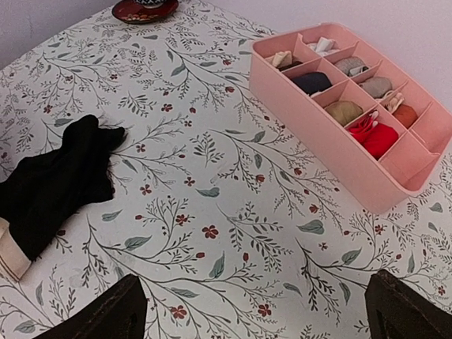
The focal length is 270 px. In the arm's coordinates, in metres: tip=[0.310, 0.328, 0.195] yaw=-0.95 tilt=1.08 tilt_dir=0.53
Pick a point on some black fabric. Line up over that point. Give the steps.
Black fabric: at (50, 184)
Spot straight below the gripper: (226, 311)
Offset right in the image ~ -0.212 m
Offset up in the image ~ 0.107 m
Image right, in the arm's axes = (cos(yaw), sin(yaw)) = (cos(-0.95), sin(-0.95)) = (0.582, -0.813)
Image up, in the arm's axes = (-sin(yaw), cos(yaw)) = (0.813, 0.582)
Move = offset right * image right + offset up * image up = -0.212 * (0.582, -0.813) + 0.107 * (0.813, 0.582) = (-0.036, 0.235) m
Target = tip + move = (0.310, 0.328) + (-0.036, 0.235) = (0.274, 0.563) m
Length of the move = sqrt((-0.036)**2 + 0.235**2) = 0.238 m
Lined up to begin with (within 0.02 m)? 0.238 >= 0.02, so no
